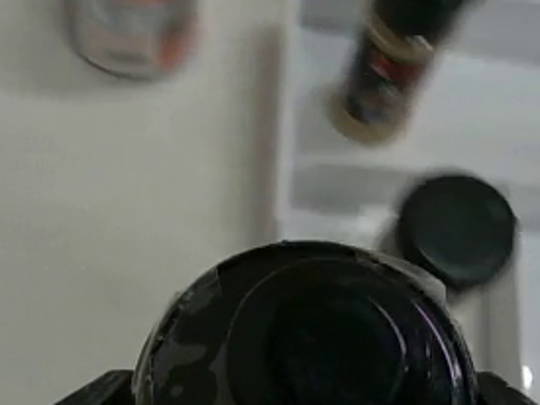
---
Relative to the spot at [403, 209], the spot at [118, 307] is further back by 8.4 centimetres.
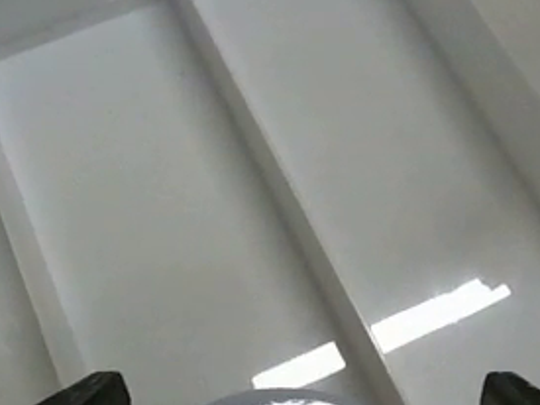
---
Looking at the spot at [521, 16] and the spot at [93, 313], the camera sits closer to the spot at [93, 313].
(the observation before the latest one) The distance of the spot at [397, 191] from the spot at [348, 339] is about 23.2 centimetres.
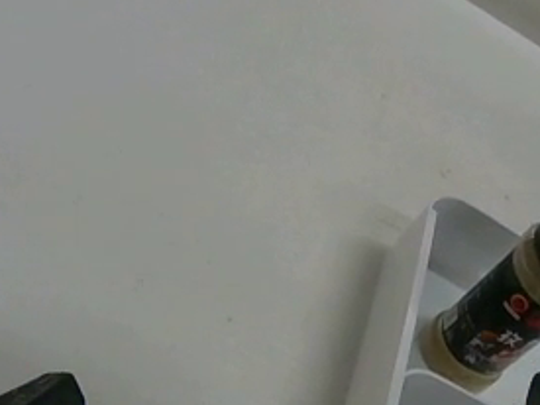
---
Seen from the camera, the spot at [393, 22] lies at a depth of 51.8 centimetres.
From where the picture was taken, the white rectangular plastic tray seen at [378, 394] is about 27.1 centimetres away.
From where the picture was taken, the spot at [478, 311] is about 30.7 centimetres away.
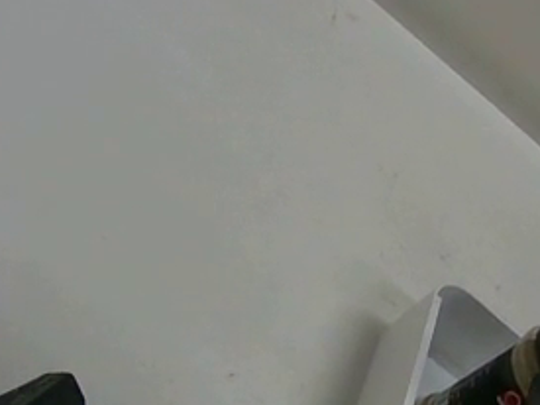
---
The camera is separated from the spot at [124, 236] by 32.3 centimetres.
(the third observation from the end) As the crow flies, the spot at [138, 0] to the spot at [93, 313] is 12.4 centimetres.
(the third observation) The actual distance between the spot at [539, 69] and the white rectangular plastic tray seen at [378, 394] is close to 37.9 centimetres.
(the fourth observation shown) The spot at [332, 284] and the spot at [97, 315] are 12.8 centimetres apart.
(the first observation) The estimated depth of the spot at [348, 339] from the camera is 11.1 centimetres.
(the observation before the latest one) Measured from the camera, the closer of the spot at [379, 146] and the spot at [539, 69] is the spot at [379, 146].
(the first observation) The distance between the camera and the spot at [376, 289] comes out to 11.9 centimetres.
